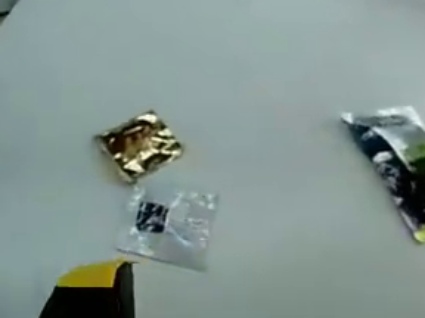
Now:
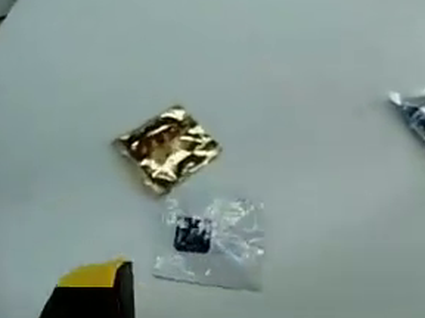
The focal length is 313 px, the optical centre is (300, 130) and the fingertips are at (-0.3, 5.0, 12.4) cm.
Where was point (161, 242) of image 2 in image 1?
[125, 222]
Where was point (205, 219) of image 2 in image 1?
[163, 206]
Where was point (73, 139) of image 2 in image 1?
[59, 133]
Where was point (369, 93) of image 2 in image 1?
[325, 112]
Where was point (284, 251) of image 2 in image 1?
[233, 242]
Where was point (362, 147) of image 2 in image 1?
[310, 159]
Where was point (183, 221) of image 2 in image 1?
[145, 206]
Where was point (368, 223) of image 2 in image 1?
[306, 224]
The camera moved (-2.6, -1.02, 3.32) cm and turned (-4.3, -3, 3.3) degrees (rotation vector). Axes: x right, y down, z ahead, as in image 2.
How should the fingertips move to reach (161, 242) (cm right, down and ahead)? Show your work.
Match in image 1: (125, 222)
Lens distortion: too large to triangulate
Estimated depth ~ 16.6 cm
Right of the camera ~ -8.3 cm
Down from the camera ~ 6.7 cm
From the fingertips = (right, down, depth) - fingertips = (-8.3, 6.7, 16.6) - (-0.3, 5.0, 12.4) = (-8.0, 1.7, 4.2) cm
Is that point where the fingertips would close? no
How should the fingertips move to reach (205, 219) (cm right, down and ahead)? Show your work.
Match in image 1: (163, 206)
Lens distortion: too large to triangulate
Estimated depth ~ 18.3 cm
Right of the camera ~ -5.9 cm
Down from the camera ~ 5.6 cm
From the fingertips = (right, down, depth) - fingertips = (-5.9, 5.6, 18.3) - (-0.3, 5.0, 12.4) = (-5.6, 0.6, 5.9) cm
Is that point where the fingertips would close? no
